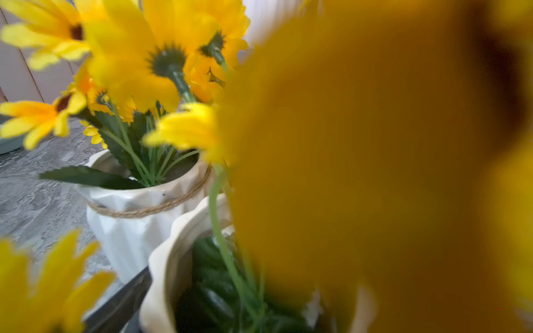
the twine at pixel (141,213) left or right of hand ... left
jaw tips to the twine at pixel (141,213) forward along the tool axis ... 0.021 metres
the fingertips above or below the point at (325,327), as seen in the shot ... above
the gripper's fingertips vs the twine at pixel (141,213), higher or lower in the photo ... lower
